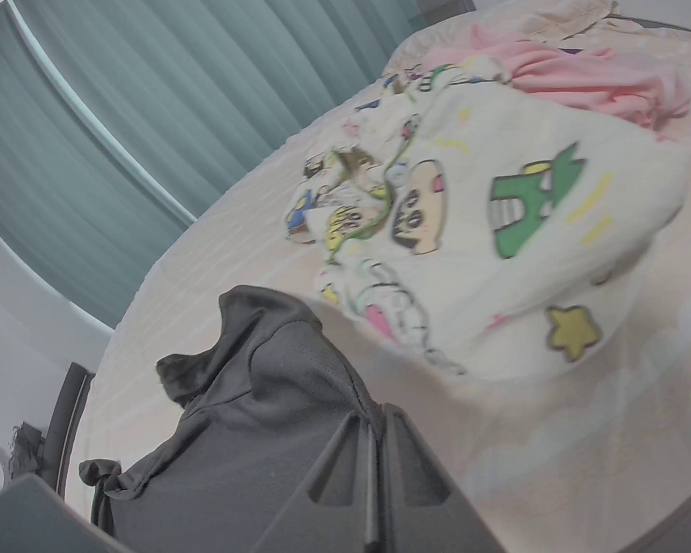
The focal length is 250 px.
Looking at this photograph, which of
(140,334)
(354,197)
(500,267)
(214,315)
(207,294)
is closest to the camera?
(500,267)

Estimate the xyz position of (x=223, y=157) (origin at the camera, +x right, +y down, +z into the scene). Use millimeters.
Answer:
(-683, -647, 1245)

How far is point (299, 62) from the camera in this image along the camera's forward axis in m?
0.997

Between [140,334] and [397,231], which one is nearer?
[397,231]

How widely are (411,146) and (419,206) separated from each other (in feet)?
0.146

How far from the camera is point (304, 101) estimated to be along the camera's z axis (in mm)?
1127

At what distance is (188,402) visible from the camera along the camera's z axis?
7.61 inches

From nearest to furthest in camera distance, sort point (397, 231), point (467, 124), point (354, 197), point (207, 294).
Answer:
point (467, 124)
point (397, 231)
point (354, 197)
point (207, 294)

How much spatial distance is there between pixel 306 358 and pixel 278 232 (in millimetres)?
247

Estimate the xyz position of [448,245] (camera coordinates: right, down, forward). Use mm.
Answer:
(44, -14, 101)

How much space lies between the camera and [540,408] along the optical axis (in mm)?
78

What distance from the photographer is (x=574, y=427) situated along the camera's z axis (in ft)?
0.212

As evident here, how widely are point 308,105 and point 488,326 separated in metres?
1.418

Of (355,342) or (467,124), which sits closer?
(467,124)

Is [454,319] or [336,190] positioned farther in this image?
[336,190]

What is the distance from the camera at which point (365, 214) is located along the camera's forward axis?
0.170m

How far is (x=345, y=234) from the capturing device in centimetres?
16.3

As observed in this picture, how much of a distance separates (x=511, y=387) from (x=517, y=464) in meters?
0.033

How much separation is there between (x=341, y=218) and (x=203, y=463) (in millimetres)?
207

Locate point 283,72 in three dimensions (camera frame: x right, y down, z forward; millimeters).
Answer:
(-324, -994, 1018)

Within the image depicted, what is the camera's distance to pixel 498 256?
7.8 centimetres

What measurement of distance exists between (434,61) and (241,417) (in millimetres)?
311

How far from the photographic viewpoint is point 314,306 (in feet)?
0.659
